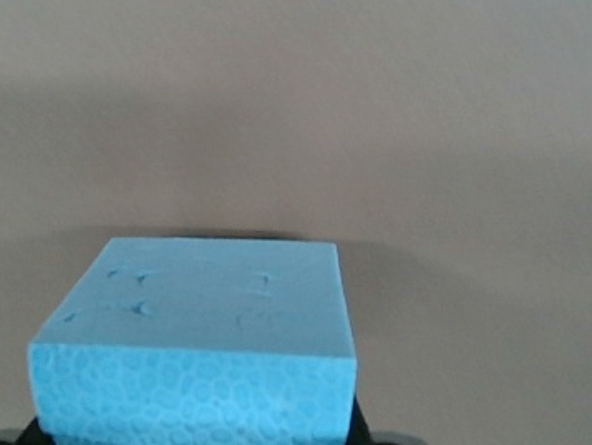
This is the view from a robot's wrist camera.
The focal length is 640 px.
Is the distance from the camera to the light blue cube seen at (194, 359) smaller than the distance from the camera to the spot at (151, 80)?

Yes

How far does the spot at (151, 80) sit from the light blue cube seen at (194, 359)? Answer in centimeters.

Around 9 centimeters.

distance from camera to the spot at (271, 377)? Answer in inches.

Depth: 5 inches.

